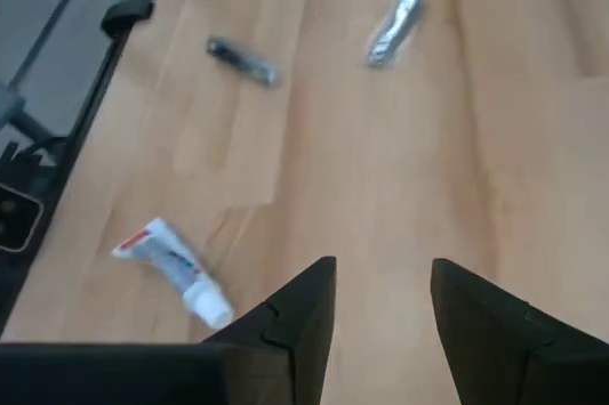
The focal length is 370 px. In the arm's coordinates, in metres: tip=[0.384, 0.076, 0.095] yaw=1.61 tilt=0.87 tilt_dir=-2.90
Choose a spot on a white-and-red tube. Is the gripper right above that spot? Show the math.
White-and-red tube: pixel (176, 272)
Spot straight below the gripper: (419, 328)
Offset right in the image ≈ -0.143 m
Offset up in the image ≈ 0.035 m
Image right, in the arm's axes = (cos(yaw), sin(yaw)) = (cos(1.61), sin(1.61)) = (-0.039, 0.999)
Image up, in the arm's axes = (-sin(yaw), cos(yaw)) = (-0.999, -0.039)
Move = offset right * image right + offset up * image up = -0.143 * (-0.039, 0.999) + 0.035 * (-0.999, -0.039) = (-0.029, -0.144) m
Target = tip + move = (0.384, 0.076) + (-0.029, -0.144) = (0.355, -0.068) m
Distance to move = sqrt((-0.029)^2 + (-0.144)^2) = 0.147 m
Lined up (within 0.02 m)? 0.147 >= 0.02, so no
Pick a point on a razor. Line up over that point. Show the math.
Razor: pixel (241, 61)
Spot straight below the gripper: (419, 328)
Offset right in the image ≈ -0.129 m
Offset up in the image ≈ 0.215 m
Image right, in the arm's axes = (cos(yaw), sin(yaw)) = (cos(1.61), sin(1.61)) = (-0.039, 0.999)
Image up, in the arm's axes = (-sin(yaw), cos(yaw)) = (-0.999, -0.039)
Move = offset right * image right + offset up * image up = -0.129 * (-0.039, 0.999) + 0.215 * (-0.999, -0.039) = (-0.210, -0.137) m
Target = tip + move = (0.384, 0.076) + (-0.210, -0.137) = (0.174, -0.061) m
Distance to move = sqrt((-0.210)^2 + (-0.137)^2) = 0.251 m
Lined up before moving (within 0.02 m)? 0.251 >= 0.02, so no
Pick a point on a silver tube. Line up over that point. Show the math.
Silver tube: pixel (392, 33)
Spot straight below the gripper: (419, 328)
Offset right in the image ≈ -0.003 m
Offset up in the image ≈ 0.217 m
Image right, in the arm's axes = (cos(yaw), sin(yaw)) = (cos(1.61), sin(1.61)) = (-0.039, 0.999)
Image up, in the arm's axes = (-sin(yaw), cos(yaw)) = (-0.999, -0.039)
Move = offset right * image right + offset up * image up = -0.003 * (-0.039, 0.999) + 0.217 * (-0.999, -0.039) = (-0.217, -0.011) m
Target = tip + move = (0.384, 0.076) + (-0.217, -0.011) = (0.167, 0.065) m
Distance to move = sqrt((-0.217)^2 + (-0.011)^2) = 0.217 m
Lined up before moving (within 0.02 m)? 0.217 >= 0.02, so no
